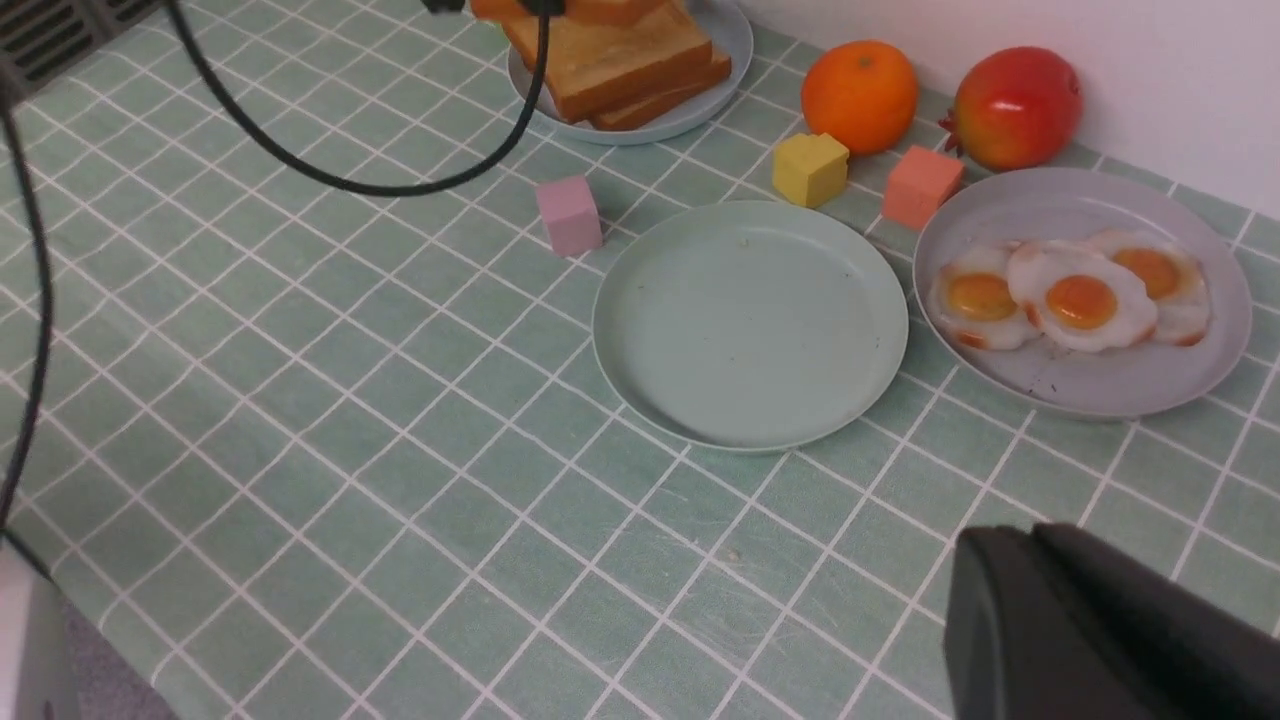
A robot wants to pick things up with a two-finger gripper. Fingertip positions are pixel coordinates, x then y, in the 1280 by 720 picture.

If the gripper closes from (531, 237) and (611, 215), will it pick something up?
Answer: Yes

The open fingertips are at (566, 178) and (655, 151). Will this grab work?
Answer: No

